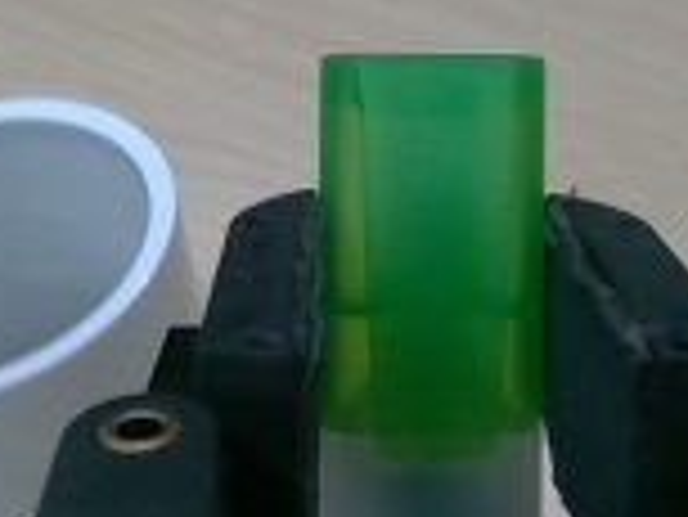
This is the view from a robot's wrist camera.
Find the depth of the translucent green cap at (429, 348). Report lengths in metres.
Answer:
around 0.092 meters
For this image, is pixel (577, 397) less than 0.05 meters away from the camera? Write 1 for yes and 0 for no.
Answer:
0
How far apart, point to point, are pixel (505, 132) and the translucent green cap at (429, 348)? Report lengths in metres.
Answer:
around 0.022 meters
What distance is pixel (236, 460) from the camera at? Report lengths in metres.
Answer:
around 0.074 meters
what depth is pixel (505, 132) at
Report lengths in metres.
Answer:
around 0.091 meters
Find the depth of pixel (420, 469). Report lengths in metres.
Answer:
around 0.093 meters
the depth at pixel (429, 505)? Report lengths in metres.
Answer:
around 0.094 meters
